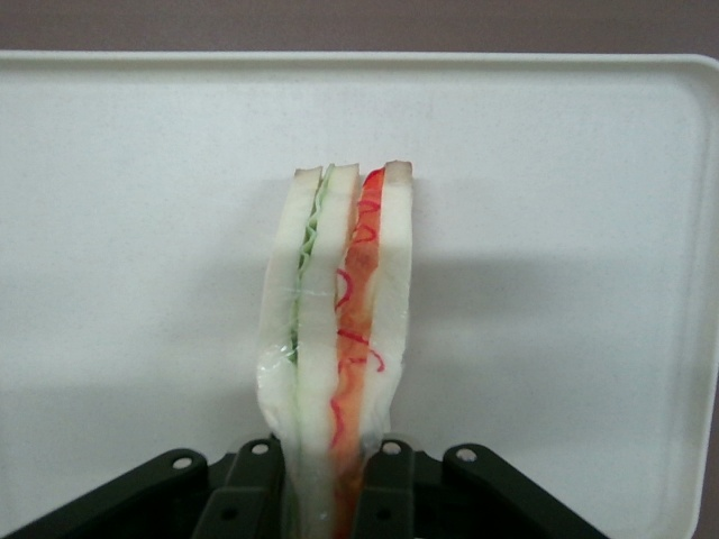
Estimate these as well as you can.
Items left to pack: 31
Tell me if the spot at x=238, y=175 is nearer to the camera than 30 cm.

Yes

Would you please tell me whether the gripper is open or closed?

The gripper is partly open, with its fingers on either side of the wrapped item.

From the sandwich at x=337, y=337, how far is the spot at x=508, y=163? Use a full sentence.

A straight line from the sandwich at x=337, y=337 to the spot at x=508, y=163 would be 13.0 cm long.

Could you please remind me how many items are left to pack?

31 items.

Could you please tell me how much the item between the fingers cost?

I'm sorry, but I can't tell its price from the photo.

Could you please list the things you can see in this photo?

A wrapped sandwich, a pale tray and black gripper fingers.

